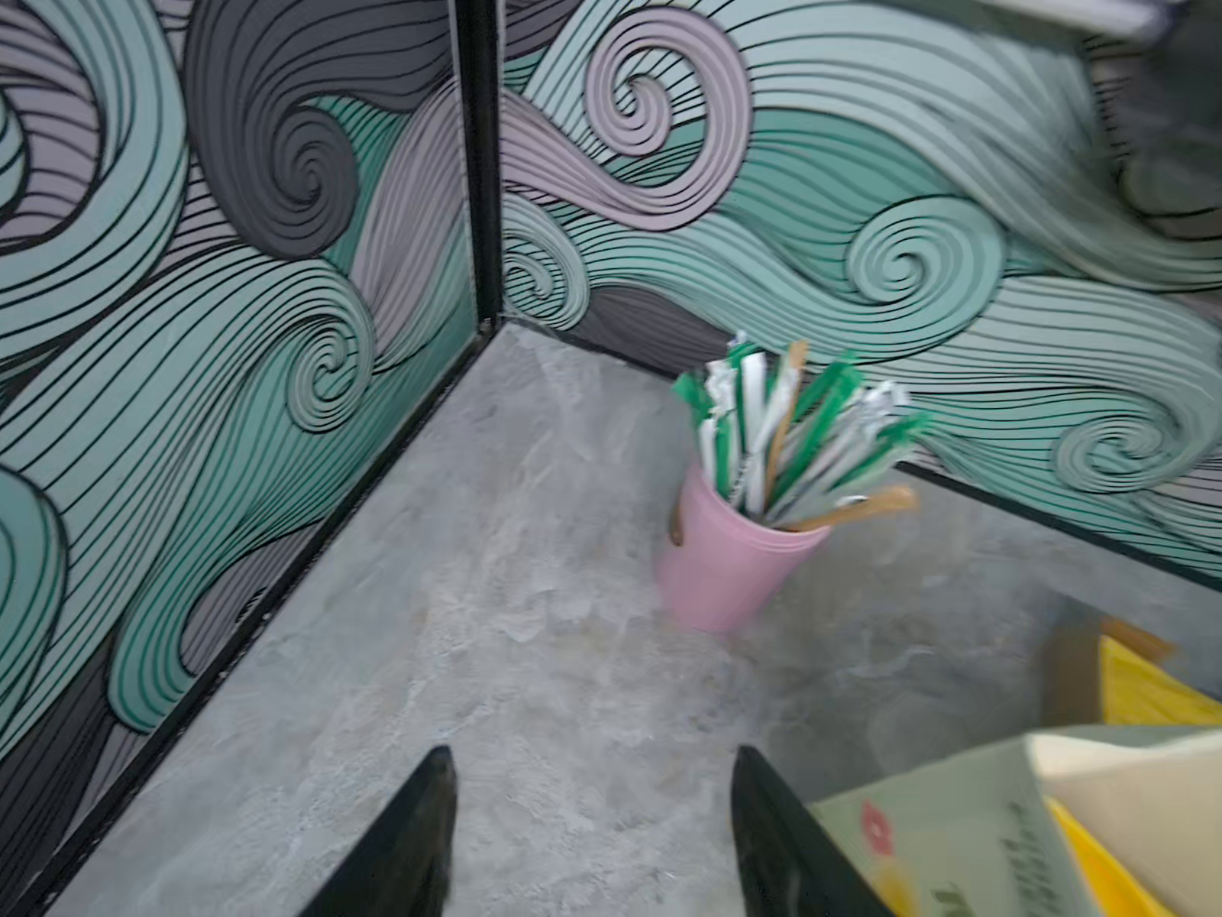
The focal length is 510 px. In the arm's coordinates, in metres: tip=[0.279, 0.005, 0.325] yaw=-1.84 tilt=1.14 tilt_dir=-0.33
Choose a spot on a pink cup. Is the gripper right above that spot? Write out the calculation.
Pink cup: pixel (733, 558)
Where the gripper would land: (536, 861)
Error right in the image ≈ 0.126 m
Error up in the image ≈ 0.159 m
Image right, in the arm's axes = (cos(yaw), sin(yaw)) = (cos(-1.84), sin(-1.84)) = (-0.266, -0.964)
Image up, in the arm's axes = (-sin(yaw), cos(yaw)) = (0.964, -0.266)
Move = error right · image right + error up · image up = 0.126 · (-0.266, -0.964) + 0.159 · (0.964, -0.266) = (0.120, -0.164) m
Goal = tip + move = (0.279, 0.005) + (0.120, -0.164) = (0.399, -0.159) m
Length of the move = √(0.120² + (-0.164)²) = 0.203 m
Lined up (within 0.02 m)? 0.203 ≥ 0.02, so no
